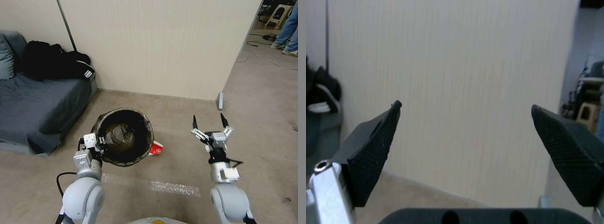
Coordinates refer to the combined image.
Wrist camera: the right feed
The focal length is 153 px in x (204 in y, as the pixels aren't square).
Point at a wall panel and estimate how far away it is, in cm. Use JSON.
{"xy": [467, 78], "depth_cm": 74.9}
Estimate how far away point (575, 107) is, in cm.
382.8
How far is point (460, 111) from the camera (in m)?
0.773
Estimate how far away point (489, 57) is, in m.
0.718
